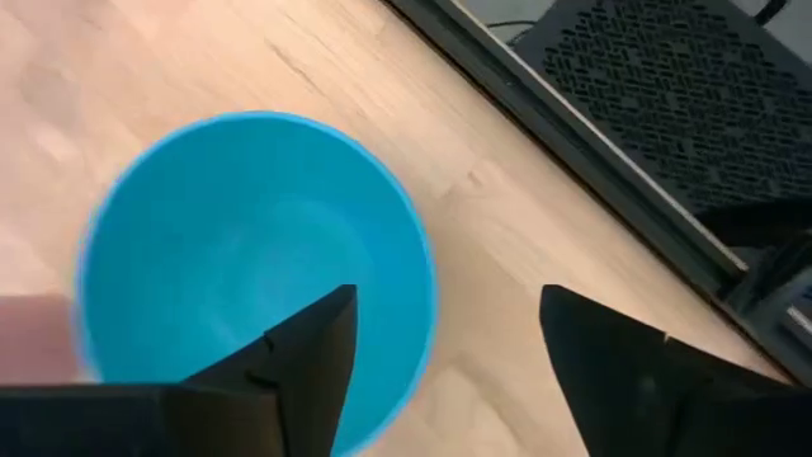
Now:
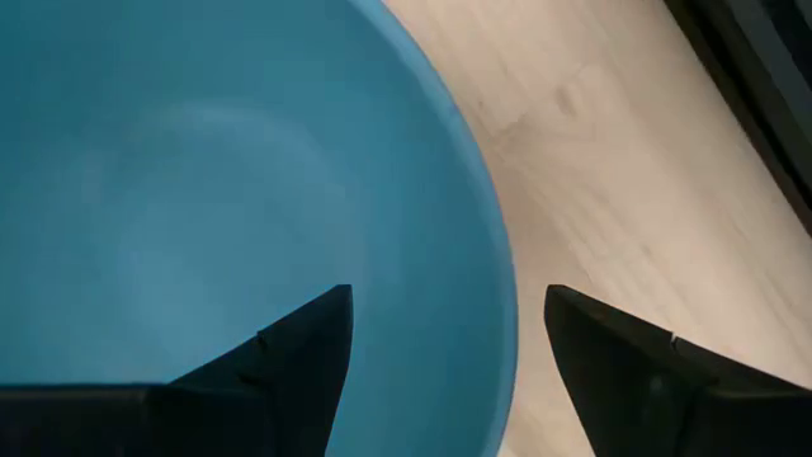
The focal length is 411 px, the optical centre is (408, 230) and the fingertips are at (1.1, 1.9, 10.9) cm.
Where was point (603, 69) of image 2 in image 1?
[490, 159]
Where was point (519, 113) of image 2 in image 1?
[448, 186]
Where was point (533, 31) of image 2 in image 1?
[447, 144]
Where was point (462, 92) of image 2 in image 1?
[410, 178]
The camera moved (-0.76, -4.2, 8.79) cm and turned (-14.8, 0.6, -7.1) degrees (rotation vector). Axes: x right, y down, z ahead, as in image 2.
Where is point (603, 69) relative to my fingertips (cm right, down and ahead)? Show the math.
In image 1: (490, 159)
Lens distortion: small
Corrected for the turn = (490, 159) rotated by (14.8, -0.6, 7.1) degrees = (508, 54)
Parallax in x = 508 - 603 = -95 px
Pixels from centre = 508 - 408 = 100 px
Depth = (focal length · move right - pixels from centre · move ahead) / parallax = (411 · (-0.76) - 100 · 8.79) / (-95) = (-312.36 - 879) / (-95) = -1191.36 / (-95) = 12.5 cm
Right of the camera = (x - centre x) · depth / focal length = (603 - 408) · 12.5 / 411 = 5.9 cm
Down from the camera = (y - centre y) · depth / focal length = (69 - 230) · 12.5 / 411 = -4.9 cm
From the fingertips = (right, down, depth) - fingertips = (5.9, -4.9, 12.5) - (1.1, 1.9, 10.9) = (4.8, -6.8, 1.6) cm
Is that point where the fingertips would close? no
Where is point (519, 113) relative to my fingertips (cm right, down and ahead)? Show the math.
In image 1: (448, 186)
Lens distortion: small
Corrected for the turn = (448, 186) rotated by (14.8, -0.6, 7.1) degrees = (458, 79)
Parallax in x = 458 - 519 = -61 px
Pixels from centre = 458 - 408 = 50 px
Depth = (focal length · move right - pixels from centre · move ahead) / parallax = (411 · (-0.76) - 50 · 8.79) / (-61) = (-312.36 - 439.5) / (-61) = -751.86 / (-61) = 12.3 cm
Right of the camera = (x - centre x) · depth / focal length = (519 - 408) · 12.3 / 411 = 3.3 cm
Down from the camera = (y - centre y) · depth / focal length = (113 - 230) · 12.3 / 411 = -3.5 cm
From the fingertips = (right, down, depth) - fingertips = (3.3, -3.5, 12.3) - (1.1, 1.9, 10.9) = (2.2, -5.4, 1.4) cm
Is that point where the fingertips would close? no
